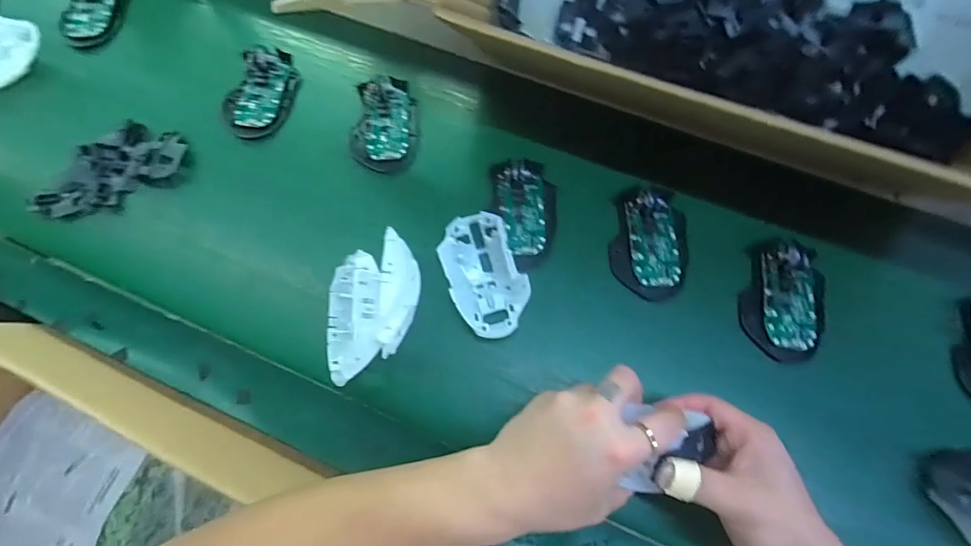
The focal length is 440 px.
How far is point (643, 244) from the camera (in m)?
0.43
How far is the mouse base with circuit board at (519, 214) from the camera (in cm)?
45.1
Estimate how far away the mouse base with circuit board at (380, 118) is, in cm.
49.1
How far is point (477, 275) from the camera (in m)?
0.40
